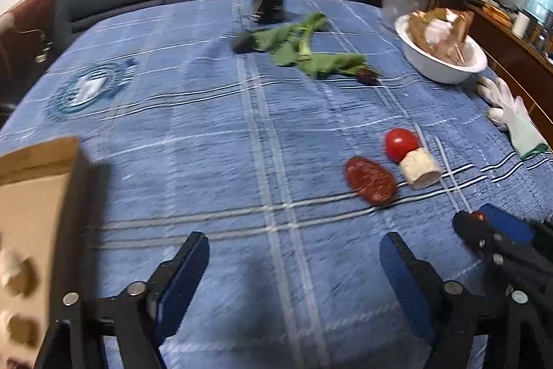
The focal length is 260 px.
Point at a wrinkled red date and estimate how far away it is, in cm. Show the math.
Pixel: (371, 180)
Opposite edges: (358, 194), (380, 165)
Apparent span = √((380 − 358)² + (194 − 165)²) = 36 px
True span ≈ 2.7 cm
Depth = focal length × true span ÷ apparent span = 260 × 2.7 ÷ 36 = 19.5 cm
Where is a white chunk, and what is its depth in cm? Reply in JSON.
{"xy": [419, 167], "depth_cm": 18.2}
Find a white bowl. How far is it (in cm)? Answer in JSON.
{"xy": [436, 69], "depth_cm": 28.9}
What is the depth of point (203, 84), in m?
0.264
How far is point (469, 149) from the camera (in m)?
0.234
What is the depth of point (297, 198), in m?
0.185
